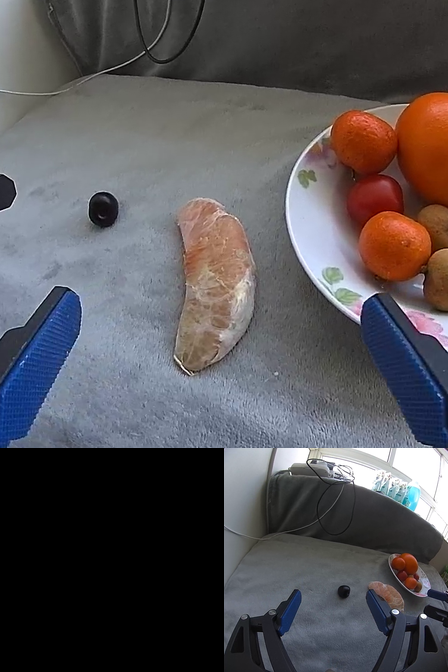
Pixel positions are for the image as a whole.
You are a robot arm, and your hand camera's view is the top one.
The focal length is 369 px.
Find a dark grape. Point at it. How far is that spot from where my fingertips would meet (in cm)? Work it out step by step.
Where the fingertips would meet: at (219, 294), depth ≈ 12.9 cm
Dark grape: at (103, 208), depth ≈ 24.8 cm
Ahead = object depth − fingertip depth = 24.8 − 12.9 = 11.9 cm
Right of the fingertips ≈ -8.0 cm
Down from the fingertips ≈ -2.5 cm
Total distance = √(ahead² + right² + down²) = √(11.9² + (-8.0)² + (-2.5)²) = 14.6 cm
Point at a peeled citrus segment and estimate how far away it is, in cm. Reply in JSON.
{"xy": [216, 284], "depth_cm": 17.5}
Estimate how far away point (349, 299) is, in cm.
14.9
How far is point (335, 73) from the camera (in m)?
0.320
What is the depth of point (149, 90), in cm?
38.3
